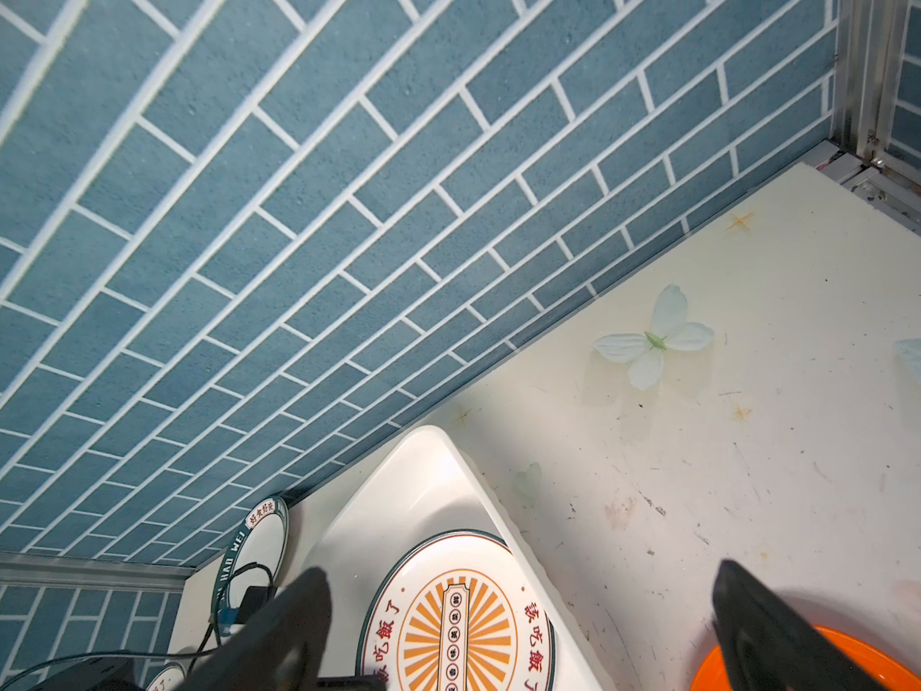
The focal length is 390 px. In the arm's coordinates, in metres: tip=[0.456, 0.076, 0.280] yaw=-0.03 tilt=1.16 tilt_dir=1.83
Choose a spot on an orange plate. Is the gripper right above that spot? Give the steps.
Orange plate: at (883, 668)
Where the gripper would land: (716, 627)
Error right in the picture ≈ 0.086 m
Error up in the picture ≈ -0.021 m
Picture right, in the arm's axes = (cos(yaw), sin(yaw)) = (cos(-0.03), sin(-0.03)) = (1.000, -0.030)
Picture up, in the arm's axes = (-sin(yaw), cos(yaw)) = (0.030, 1.000)
Move = error right × picture right + error up × picture up = 0.086 × (1.000, -0.030) + (-0.021) × (0.030, 1.000) = (0.085, -0.024) m
Target = tip + move = (0.456, 0.076) + (0.085, -0.024) = (0.541, 0.052) m
Distance to move = √(0.085² + (-0.024)²) = 0.088 m
Lined up (within 0.02 m)? 0.088 ≥ 0.02, so no
